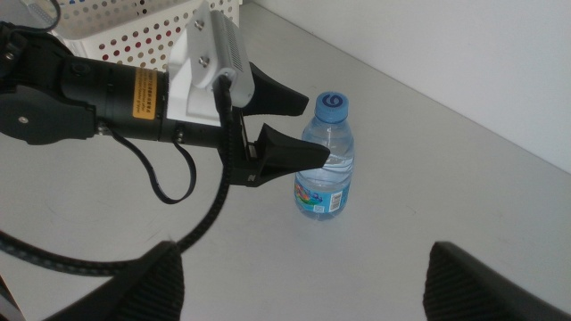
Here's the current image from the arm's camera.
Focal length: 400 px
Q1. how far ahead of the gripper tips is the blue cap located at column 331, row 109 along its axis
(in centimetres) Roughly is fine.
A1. 27 centimetres

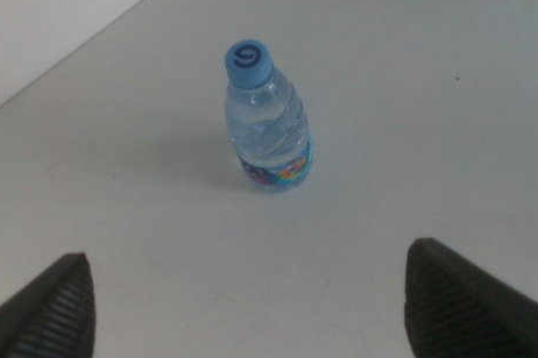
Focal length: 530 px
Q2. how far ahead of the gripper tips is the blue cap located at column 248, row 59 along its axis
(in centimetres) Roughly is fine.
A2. 25 centimetres

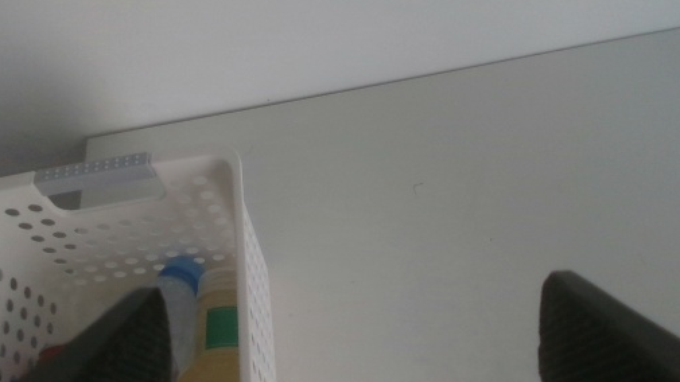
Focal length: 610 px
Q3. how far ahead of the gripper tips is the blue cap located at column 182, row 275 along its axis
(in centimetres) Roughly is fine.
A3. 31 centimetres

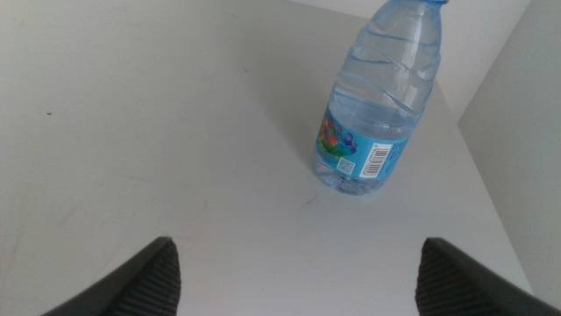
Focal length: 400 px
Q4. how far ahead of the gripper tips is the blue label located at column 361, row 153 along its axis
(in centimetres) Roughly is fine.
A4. 16 centimetres

